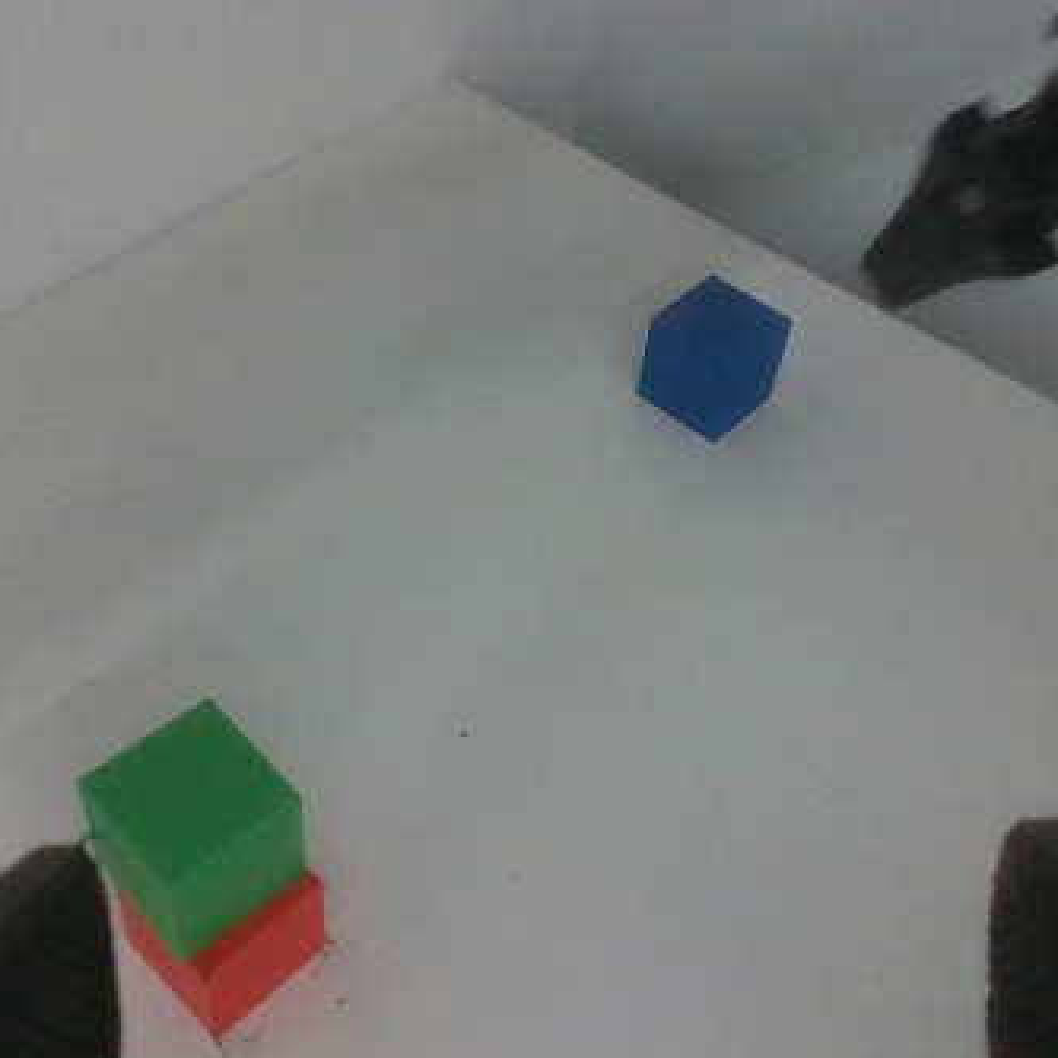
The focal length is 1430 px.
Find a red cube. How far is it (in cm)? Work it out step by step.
Location: (223, 983)
Edges: (152, 964), (322, 947)
Size in the image = √((322 - 152)² + (964 - 947)²) = 171 px
Actual size ≈ 6.0 cm
Distance = focal length × actual size / size in the image = 1430 × 6.0 / 171 = 50.2 cm
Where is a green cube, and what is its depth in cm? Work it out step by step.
Location: (195, 811)
Edges: (136, 745), (258, 907)
Size in the image = √((258 - 136)² + (907 - 745)²) = 203 px
Actual size ≈ 6.7 cm
Distance = focal length × actual size / size in the image = 1430 × 6.7 / 203 = 47.2 cm
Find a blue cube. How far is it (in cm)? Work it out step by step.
Location: (716, 332)
Edges: (674, 418), (748, 296)
Size in the image = √((748 - 674)² + (418 - 296)²) = 143 px
Actual size ≈ 6.9 cm
Distance = focal length × actual size / size in the image = 1430 × 6.9 / 143 = 69.0 cm
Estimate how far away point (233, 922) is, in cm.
46.7
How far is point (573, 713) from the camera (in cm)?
60.0
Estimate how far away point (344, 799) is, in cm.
56.9
